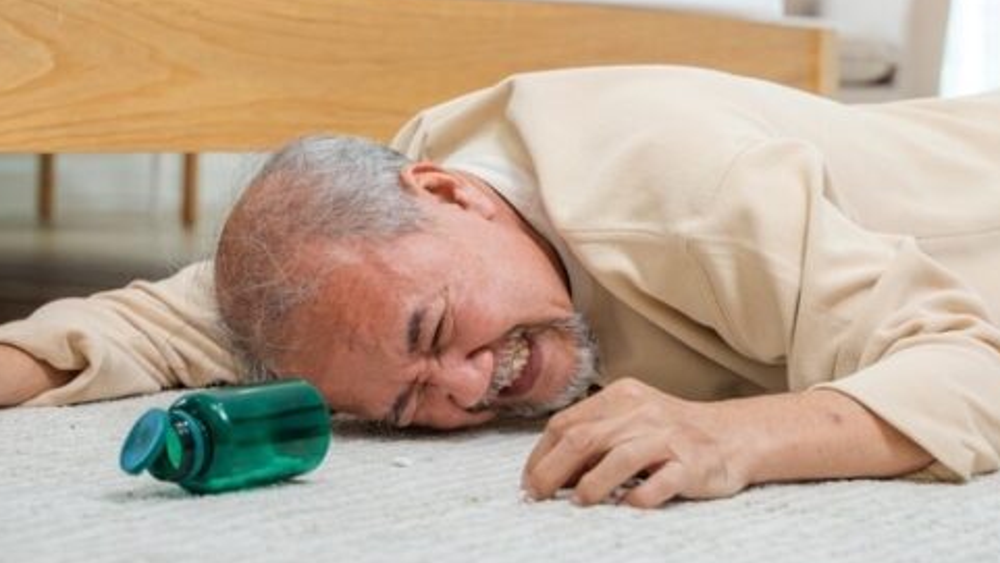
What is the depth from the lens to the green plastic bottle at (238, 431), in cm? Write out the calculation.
Edge pixels: (118, 458), (332, 427)
Physical size across the line of sight ≈ 11.8 cm
Apparent size = √((332 − 118)² + (458 − 427)²) = 216 px
Focal length ≈ 2120 px
Distance from the camera = focal length × physical size / apparent size = 2120 × 11.8 / 216 = 115.8 cm
